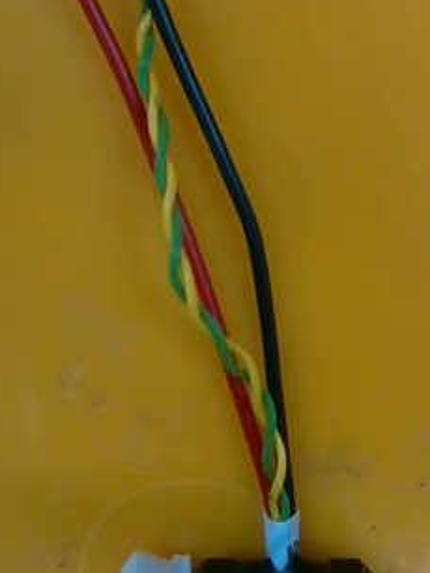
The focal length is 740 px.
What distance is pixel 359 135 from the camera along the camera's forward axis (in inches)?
3.37

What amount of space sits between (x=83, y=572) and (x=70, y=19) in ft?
0.241

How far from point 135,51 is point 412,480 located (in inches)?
2.56

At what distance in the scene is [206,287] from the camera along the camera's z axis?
0.093 m

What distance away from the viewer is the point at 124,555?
4.16 inches

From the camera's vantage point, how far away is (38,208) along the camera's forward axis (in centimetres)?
9.2

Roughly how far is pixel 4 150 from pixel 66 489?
46 mm

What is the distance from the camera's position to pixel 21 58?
3.42 inches

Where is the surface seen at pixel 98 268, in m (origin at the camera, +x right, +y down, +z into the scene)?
(-0.014, -0.002, 0.094)

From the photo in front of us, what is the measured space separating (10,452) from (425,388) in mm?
55

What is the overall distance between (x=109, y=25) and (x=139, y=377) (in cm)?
4.4

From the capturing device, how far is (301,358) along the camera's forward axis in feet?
0.310

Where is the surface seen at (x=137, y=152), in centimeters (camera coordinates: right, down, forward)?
(-0.9, -1.6, 8.9)

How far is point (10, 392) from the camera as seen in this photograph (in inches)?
3.94

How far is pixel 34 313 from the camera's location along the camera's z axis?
0.316 ft

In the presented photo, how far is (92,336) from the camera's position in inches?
3.80

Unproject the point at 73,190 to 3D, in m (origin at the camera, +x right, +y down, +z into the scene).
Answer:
(-0.017, -0.012, 0.091)
